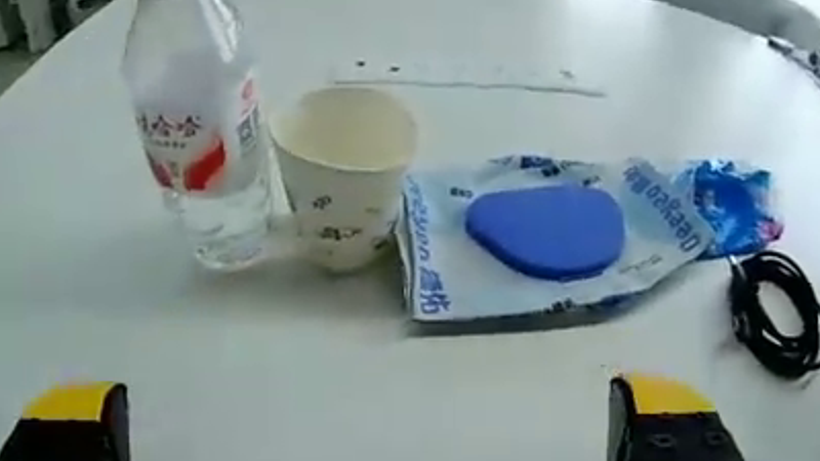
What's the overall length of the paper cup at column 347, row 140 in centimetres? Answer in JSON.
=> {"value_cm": 9.1}
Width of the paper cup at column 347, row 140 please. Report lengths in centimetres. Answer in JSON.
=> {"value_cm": 5.8}
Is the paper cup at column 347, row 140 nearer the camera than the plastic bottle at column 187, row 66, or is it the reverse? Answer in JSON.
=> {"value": "plastic bottle"}
